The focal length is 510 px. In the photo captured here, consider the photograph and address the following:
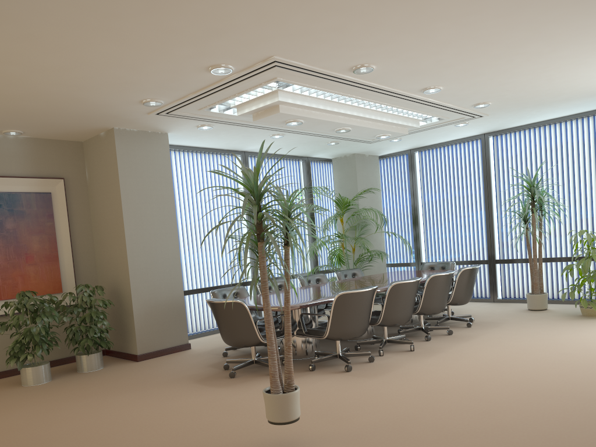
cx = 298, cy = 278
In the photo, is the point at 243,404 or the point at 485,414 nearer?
the point at 485,414

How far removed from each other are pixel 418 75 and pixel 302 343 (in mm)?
3245

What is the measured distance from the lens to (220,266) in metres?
8.66

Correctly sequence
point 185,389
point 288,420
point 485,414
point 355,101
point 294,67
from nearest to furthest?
1. point 288,420
2. point 485,414
3. point 294,67
4. point 185,389
5. point 355,101

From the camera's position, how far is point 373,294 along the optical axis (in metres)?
5.50

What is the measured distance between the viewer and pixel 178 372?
5947 mm

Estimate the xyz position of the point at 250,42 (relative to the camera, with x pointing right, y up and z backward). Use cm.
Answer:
(-39, 192, -418)

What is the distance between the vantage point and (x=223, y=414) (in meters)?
4.33

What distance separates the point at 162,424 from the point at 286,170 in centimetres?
656

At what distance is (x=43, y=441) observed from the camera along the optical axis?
4.03 metres

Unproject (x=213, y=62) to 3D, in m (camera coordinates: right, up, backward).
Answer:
(-0.75, 1.92, -4.56)

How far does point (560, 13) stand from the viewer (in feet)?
13.5

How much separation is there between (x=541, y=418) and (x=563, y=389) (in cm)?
74

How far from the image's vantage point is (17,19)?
346 cm

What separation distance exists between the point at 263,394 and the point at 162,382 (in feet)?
8.10

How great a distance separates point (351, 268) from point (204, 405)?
6.34 m

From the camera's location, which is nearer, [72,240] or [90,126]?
[90,126]

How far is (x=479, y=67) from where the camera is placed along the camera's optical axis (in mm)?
5330

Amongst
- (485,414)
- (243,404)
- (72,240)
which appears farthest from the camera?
(72,240)

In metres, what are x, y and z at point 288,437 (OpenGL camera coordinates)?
(-0.06, -1.15, -3.69)

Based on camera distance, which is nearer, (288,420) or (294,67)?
(288,420)

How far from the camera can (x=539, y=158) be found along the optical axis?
864 cm

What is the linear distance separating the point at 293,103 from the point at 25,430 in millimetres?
4191
